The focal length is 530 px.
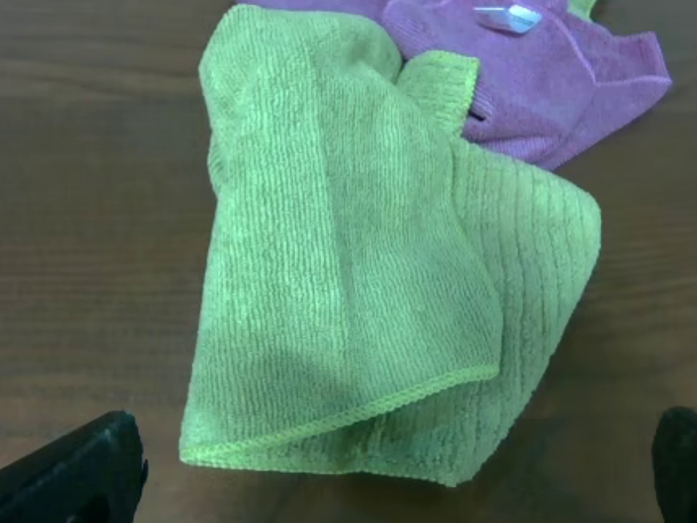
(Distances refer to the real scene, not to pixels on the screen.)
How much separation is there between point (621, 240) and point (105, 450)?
0.784 feet

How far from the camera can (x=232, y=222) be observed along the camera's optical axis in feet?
0.583

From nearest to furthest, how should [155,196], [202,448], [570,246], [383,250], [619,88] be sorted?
[202,448]
[383,250]
[570,246]
[155,196]
[619,88]

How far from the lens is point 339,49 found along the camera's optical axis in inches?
8.07

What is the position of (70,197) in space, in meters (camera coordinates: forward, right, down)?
(0.248, -0.125, -0.029)

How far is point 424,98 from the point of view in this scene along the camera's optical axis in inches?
9.36

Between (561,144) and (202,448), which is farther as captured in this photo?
(561,144)

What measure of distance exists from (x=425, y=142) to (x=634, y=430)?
14.1 centimetres

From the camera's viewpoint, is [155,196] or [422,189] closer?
[422,189]

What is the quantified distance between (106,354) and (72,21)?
0.217 m

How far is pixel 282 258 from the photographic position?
0.176 metres

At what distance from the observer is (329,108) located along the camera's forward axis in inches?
7.50

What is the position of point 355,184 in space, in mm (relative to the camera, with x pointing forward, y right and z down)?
(192, 3, -28)

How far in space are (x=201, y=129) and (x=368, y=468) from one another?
186 mm

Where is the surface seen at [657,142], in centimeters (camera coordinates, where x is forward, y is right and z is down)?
(28.7, 17.6, -6.8)

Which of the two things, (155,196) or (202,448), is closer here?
(202,448)

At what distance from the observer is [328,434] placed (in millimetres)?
184

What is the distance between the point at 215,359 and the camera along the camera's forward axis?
0.171 m

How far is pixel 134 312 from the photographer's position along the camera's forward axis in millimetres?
218

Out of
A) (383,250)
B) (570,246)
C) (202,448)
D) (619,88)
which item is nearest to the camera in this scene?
(202,448)

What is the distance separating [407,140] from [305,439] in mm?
118

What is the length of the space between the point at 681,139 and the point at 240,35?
0.826 feet

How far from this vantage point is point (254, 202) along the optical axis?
0.583ft
